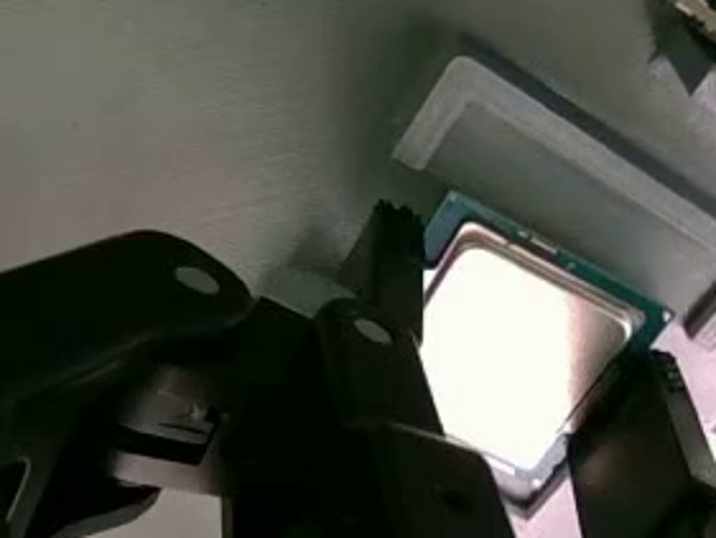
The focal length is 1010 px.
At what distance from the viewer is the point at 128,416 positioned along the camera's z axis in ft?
0.347

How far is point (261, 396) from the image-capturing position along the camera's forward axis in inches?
4.33

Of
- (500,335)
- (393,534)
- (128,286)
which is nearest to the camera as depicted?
(393,534)

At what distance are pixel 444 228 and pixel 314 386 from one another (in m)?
0.048

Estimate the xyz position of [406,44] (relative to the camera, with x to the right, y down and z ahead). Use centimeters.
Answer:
(0.7, -3.2, 15.0)

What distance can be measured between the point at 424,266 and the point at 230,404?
0.153 feet

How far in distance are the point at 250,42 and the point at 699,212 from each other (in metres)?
0.070

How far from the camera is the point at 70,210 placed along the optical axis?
0.553ft

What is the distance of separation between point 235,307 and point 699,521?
63 millimetres

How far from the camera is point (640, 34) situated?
0.145 metres

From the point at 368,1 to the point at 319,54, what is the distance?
0.011m

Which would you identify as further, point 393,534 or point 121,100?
point 121,100

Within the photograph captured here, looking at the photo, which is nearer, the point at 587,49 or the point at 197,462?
the point at 197,462

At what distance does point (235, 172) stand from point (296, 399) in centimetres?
6.1

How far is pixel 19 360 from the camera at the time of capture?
3.55 inches

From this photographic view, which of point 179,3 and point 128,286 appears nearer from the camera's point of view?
point 128,286

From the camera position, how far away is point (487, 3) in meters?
0.146

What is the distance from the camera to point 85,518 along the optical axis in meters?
0.110

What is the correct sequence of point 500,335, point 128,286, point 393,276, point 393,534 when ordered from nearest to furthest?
1. point 393,534
2. point 128,286
3. point 393,276
4. point 500,335

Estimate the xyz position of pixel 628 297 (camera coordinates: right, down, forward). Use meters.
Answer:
(0.040, 0.004, 0.148)

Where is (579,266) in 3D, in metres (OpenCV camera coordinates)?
(0.032, 0.000, 0.146)

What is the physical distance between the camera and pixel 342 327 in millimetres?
115

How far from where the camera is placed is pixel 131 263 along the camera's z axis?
4.34 inches
